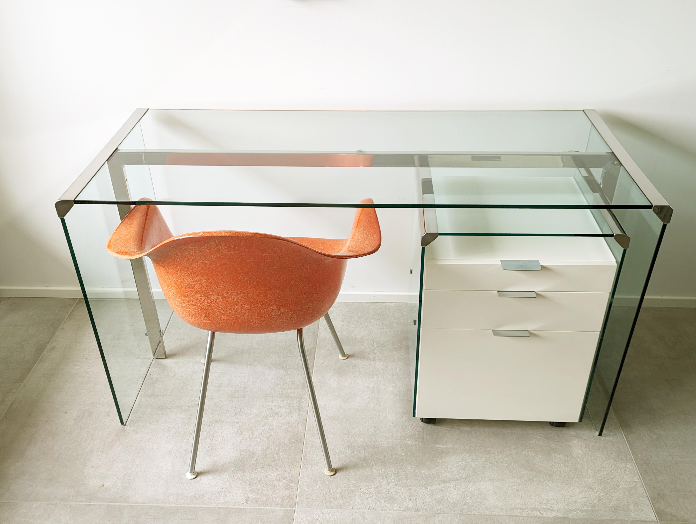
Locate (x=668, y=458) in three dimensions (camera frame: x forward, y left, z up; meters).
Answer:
(1.50, -0.85, -0.52)

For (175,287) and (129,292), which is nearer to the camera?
(175,287)

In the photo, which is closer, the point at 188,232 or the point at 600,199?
the point at 600,199

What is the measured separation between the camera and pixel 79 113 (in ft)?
5.73

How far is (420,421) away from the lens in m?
1.62

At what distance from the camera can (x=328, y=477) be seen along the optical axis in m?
1.46

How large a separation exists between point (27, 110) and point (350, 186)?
3.69 ft

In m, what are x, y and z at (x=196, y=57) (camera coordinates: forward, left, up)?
(1.64, 0.44, 0.59)

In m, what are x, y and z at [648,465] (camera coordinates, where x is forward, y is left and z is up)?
(1.48, -0.79, -0.53)

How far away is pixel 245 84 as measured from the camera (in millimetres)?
1684

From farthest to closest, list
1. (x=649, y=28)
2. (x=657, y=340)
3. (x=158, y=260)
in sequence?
1. (x=657, y=340)
2. (x=649, y=28)
3. (x=158, y=260)

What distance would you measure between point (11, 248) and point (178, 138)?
2.84 ft

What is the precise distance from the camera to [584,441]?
1551mm

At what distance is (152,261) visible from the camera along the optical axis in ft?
3.97

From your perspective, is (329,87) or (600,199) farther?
(329,87)

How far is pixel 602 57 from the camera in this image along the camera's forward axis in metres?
1.59

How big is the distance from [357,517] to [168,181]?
3.04 feet

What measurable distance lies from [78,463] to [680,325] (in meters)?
1.97

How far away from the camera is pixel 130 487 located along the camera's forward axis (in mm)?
1446

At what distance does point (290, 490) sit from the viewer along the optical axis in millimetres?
1430

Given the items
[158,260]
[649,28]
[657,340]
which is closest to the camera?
[158,260]

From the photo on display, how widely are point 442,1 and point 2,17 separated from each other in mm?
1233

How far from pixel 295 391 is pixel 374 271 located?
0.55 m
